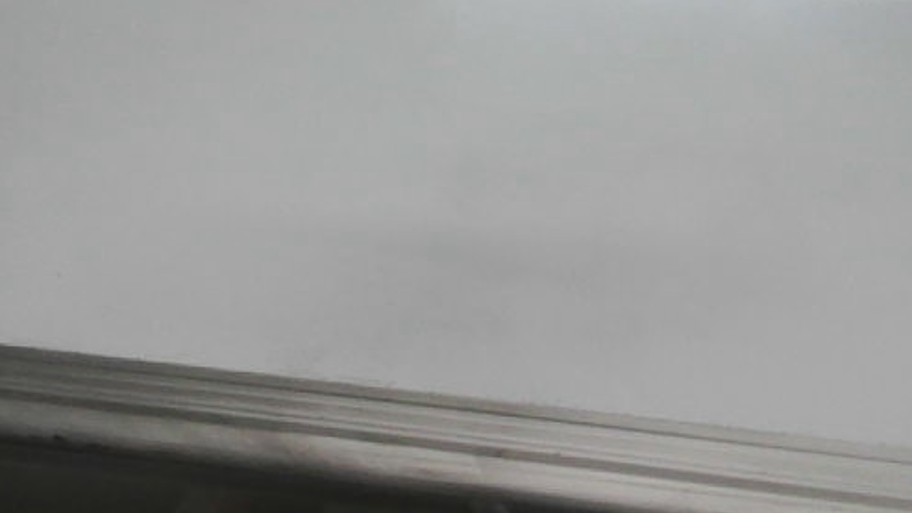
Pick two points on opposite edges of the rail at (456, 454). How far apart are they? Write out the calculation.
True size ≈ 1.9 cm
Opposite edges: (452, 486), (463, 400)
Size in the image = √((463 − 452)² + (486 − 400)²) = 87 px
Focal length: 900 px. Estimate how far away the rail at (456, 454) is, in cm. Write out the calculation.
Distance = focal length × true size / size in the image = 900 × 1.9 / 87 = 19.7 cm
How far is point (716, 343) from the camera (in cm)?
18.8
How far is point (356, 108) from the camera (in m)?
0.199
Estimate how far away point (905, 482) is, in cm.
18.4
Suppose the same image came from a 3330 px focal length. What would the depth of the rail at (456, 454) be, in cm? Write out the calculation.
Distance = focal length × true size / size in the image = 3330 × 1.9 / 87 = 72.7 cm
